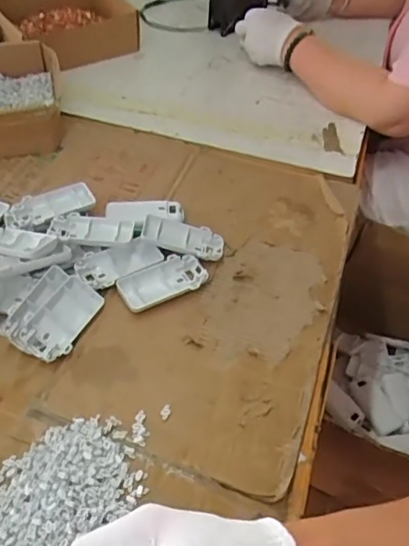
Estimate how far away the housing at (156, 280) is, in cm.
58.6
